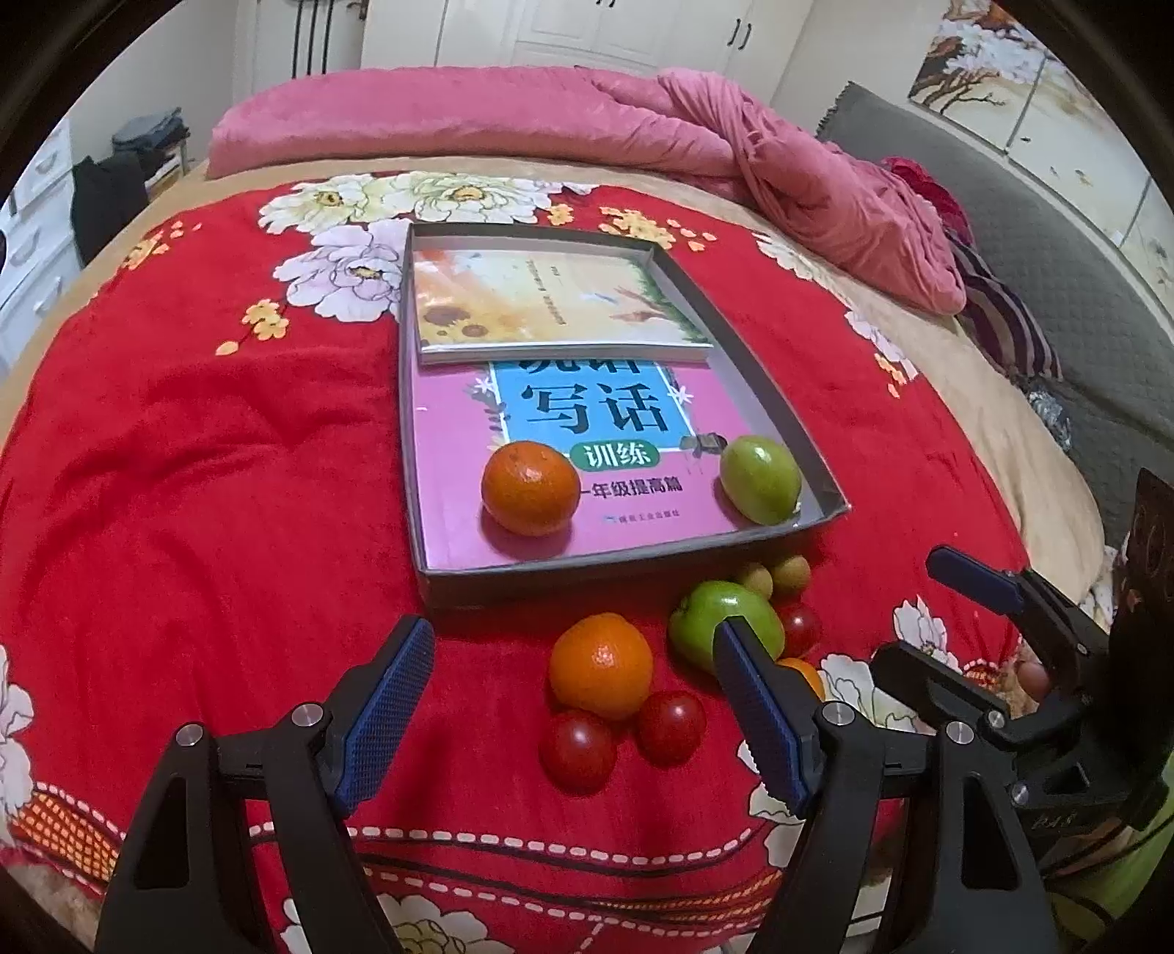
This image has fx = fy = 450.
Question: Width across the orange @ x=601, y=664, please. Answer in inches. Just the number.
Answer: 1.5

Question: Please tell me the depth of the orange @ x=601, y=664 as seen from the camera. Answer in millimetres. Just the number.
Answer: 155

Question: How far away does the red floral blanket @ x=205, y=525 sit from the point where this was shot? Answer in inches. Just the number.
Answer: 6.4

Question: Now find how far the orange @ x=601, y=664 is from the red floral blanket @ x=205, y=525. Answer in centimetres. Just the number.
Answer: 19.3

